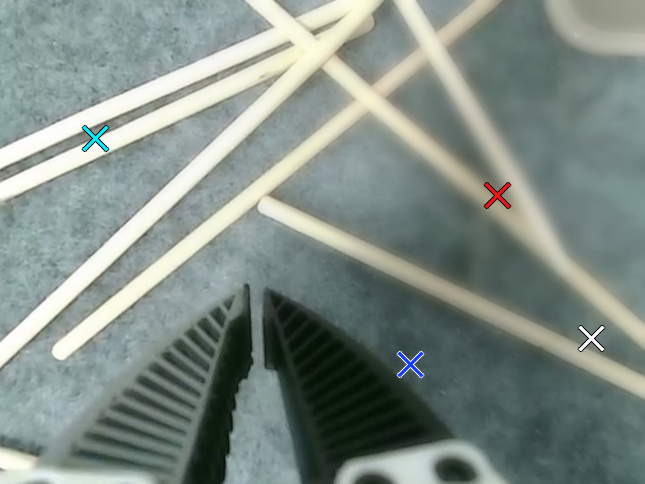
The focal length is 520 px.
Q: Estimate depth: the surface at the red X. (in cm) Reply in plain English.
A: Around 15.7cm.
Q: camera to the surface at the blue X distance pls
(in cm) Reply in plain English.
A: Depth: 15.5cm.
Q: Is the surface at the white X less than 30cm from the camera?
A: yes
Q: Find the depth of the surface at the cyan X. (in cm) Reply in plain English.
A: About 16.4cm.
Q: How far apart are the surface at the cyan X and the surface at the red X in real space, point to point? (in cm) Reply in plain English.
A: Best guess: 12.7cm.
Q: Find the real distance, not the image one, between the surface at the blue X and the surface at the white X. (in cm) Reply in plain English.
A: Around 5.3cm, point to point.
